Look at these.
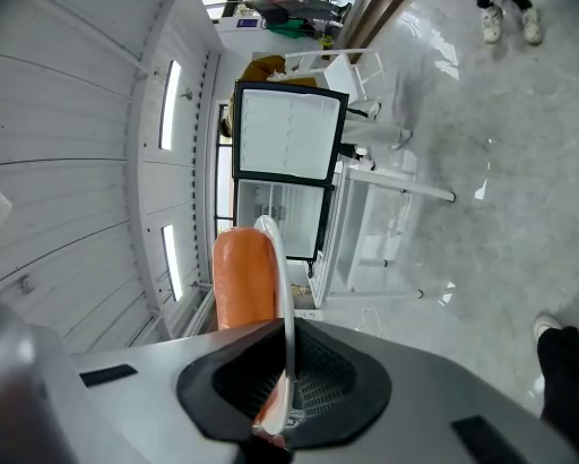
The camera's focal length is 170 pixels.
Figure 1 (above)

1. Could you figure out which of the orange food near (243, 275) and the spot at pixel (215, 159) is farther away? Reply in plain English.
The spot at pixel (215, 159) is further away.
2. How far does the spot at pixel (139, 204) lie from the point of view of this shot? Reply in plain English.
The camera is 64.0 in from the spot at pixel (139, 204).
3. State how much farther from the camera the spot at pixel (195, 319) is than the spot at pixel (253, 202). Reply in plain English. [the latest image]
Roughly 71.8 in.
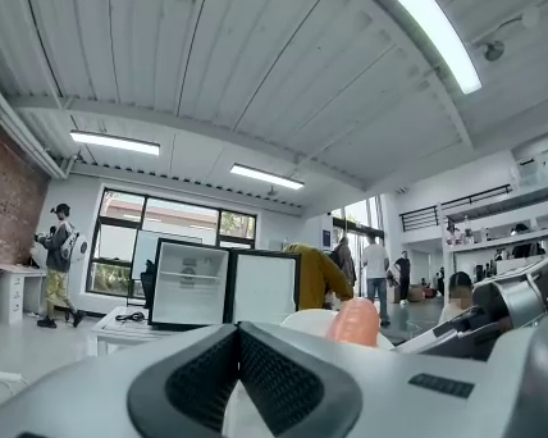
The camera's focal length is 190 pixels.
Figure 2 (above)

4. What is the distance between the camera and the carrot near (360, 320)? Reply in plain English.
That's 6.7 in.
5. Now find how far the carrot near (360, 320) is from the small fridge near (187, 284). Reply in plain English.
Around 45.0 in.
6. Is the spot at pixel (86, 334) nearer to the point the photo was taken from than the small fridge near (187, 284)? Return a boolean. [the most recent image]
False
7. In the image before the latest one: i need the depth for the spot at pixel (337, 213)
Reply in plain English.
Roughly 30.8 in.
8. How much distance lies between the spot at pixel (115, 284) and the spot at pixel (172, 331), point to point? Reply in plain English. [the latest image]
The distance is about 134.3 in.
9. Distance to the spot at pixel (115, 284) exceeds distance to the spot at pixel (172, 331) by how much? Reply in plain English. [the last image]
About 82.3 in further away.
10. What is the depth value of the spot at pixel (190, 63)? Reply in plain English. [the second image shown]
That's 56.7 in.
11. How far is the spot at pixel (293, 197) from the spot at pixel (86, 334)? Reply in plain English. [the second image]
Best guess: 190.0 in.
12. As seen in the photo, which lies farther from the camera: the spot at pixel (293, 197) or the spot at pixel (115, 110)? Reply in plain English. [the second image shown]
Farther: the spot at pixel (293, 197)
